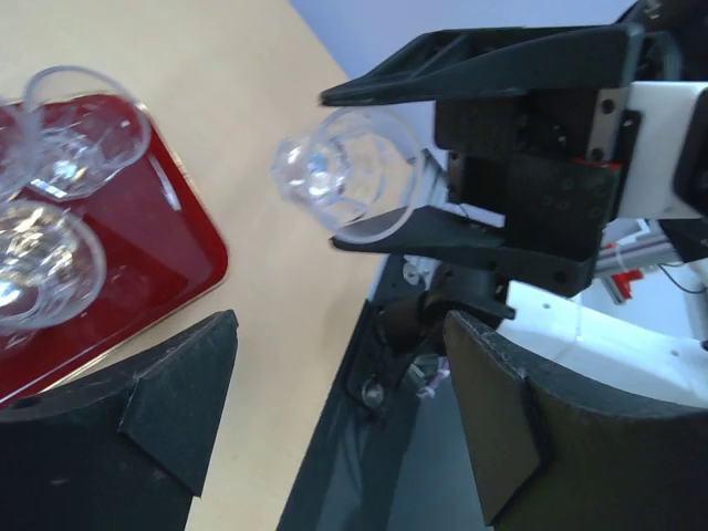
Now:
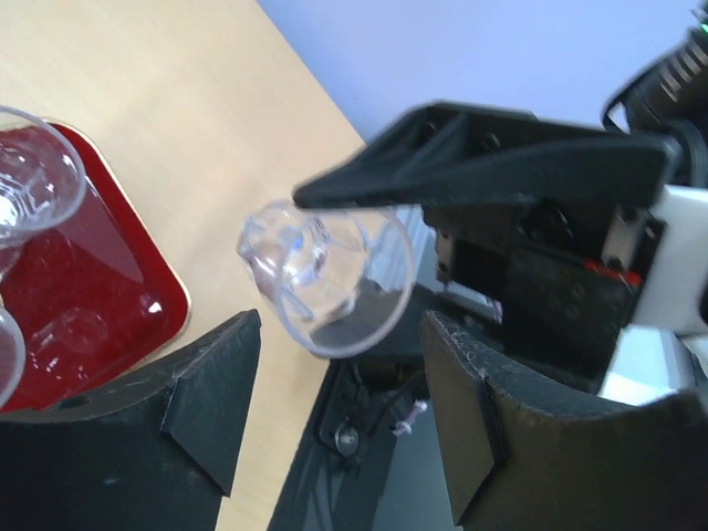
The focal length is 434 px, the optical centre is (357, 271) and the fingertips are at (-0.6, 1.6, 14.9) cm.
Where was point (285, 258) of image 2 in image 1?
[312, 181]
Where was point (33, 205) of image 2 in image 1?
[102, 159]
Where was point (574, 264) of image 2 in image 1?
[563, 161]
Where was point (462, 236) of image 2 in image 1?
[468, 151]
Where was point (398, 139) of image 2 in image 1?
[409, 62]
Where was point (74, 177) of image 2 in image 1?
[138, 131]
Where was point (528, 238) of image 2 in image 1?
[525, 148]
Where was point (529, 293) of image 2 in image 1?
[526, 194]
